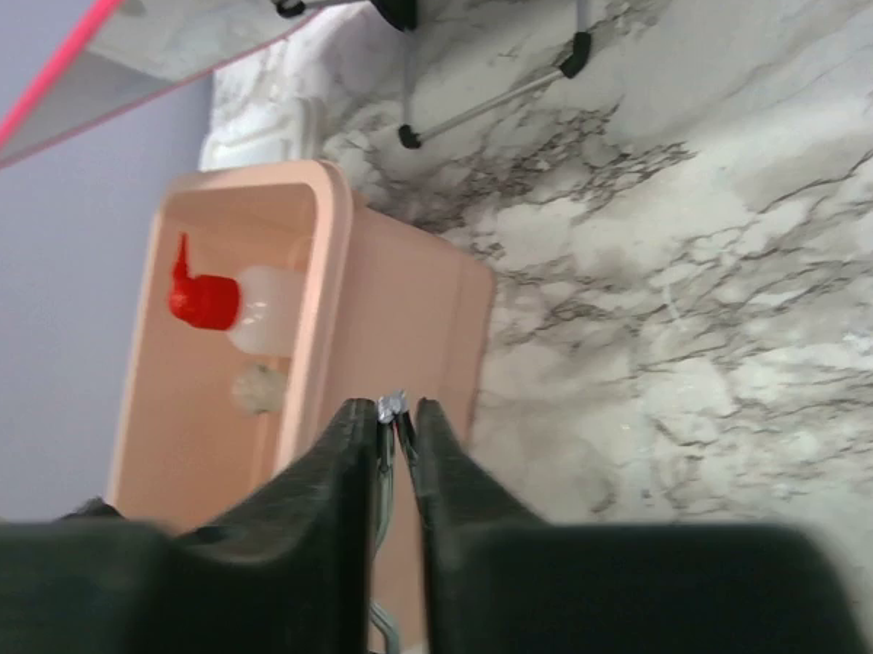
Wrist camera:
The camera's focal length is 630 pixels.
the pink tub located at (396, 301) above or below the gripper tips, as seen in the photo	above
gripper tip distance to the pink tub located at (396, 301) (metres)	0.17
